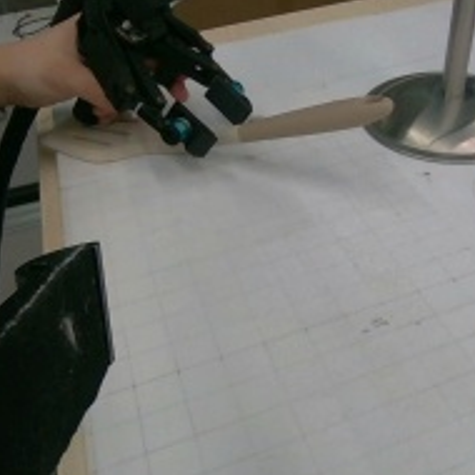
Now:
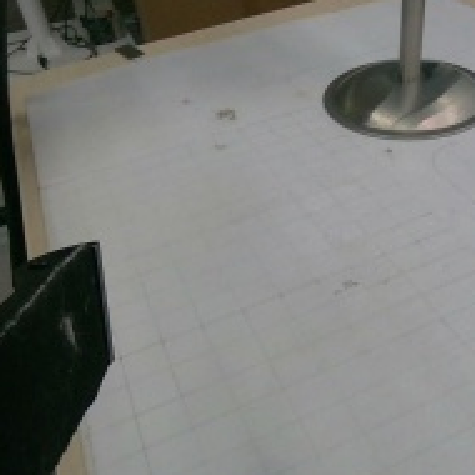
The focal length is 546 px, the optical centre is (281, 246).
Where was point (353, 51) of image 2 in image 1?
[392, 59]
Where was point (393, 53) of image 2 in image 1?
[436, 66]
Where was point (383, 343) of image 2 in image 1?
[412, 393]
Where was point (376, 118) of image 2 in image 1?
[413, 136]
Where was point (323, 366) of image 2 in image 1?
[347, 413]
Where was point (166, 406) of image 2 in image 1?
[178, 444]
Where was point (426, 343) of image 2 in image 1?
[458, 397]
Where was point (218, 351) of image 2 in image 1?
[236, 386]
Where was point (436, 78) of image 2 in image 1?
out of view
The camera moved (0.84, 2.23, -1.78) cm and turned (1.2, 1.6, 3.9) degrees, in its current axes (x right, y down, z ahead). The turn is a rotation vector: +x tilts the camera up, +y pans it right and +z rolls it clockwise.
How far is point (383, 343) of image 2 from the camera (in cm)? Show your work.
Same point in image 1: (412, 393)
Lens distortion: small
With the camera's turn undone = (412, 393) rotated by (-1.2, -1.6, -3.9) degrees = (407, 396)
Disparity in y = 396 - 343 = 53 px
Pixels from centre = 396 - 246 = 150 px
Depth = (focal length × move down - pixels from centre × move ahead) / disparity = (546 × 2.23 - 150 × (-1.78)) / 53 = (1217.58 - (-267)) / 53 = 1484.58 / 53 = 28.0 cm
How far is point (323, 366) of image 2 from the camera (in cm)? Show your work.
Same point in image 1: (347, 413)
Lens distortion: small
With the camera's turn undone = (347, 413) rotated by (-1.2, -1.6, -3.9) degrees = (344, 421)
Disparity in y = 421 - 366 = 55 px
Pixels from centre = 421 - 246 = 175 px
Depth = (focal length × move down - pixels from centre × move ahead) / disparity = (546 × 2.23 - 175 × (-1.78)) / 55 = (1217.58 - (-311.5)) / 55 = 1529.08 / 55 = 27.8 cm
